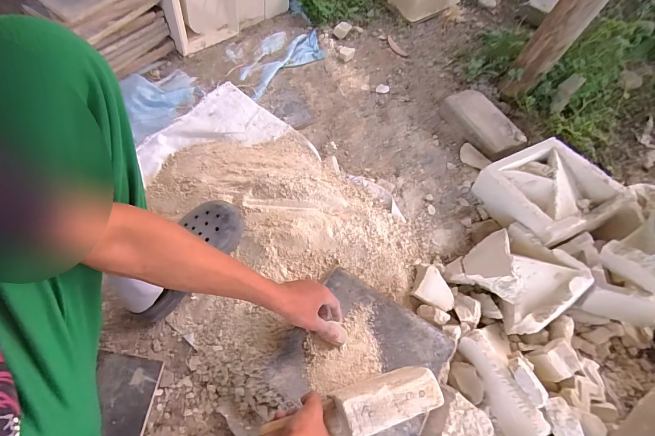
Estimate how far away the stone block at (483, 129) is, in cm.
92.5
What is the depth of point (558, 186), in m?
0.710
